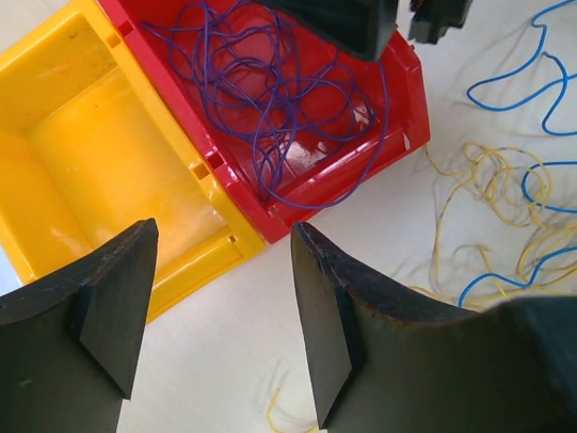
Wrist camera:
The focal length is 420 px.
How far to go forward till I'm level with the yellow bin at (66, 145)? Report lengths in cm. 13.6cm
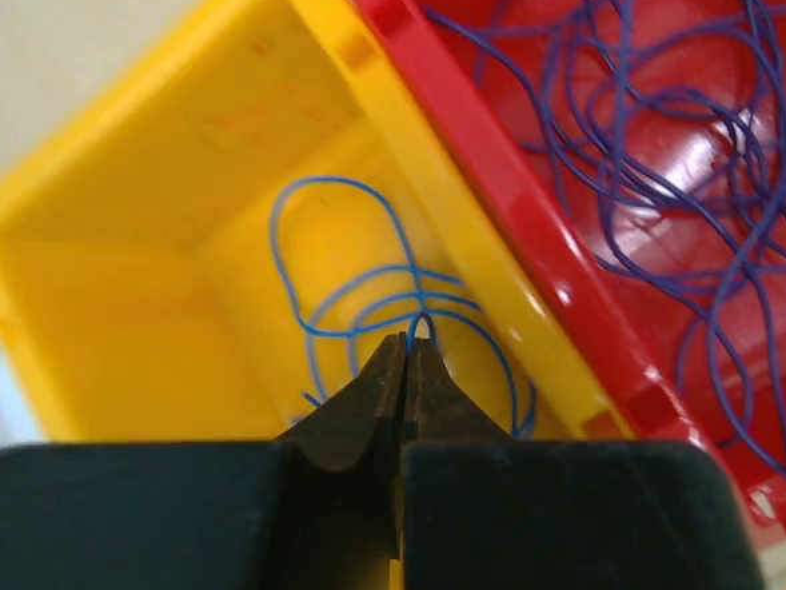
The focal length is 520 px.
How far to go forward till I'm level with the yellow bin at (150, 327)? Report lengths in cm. 1.2cm
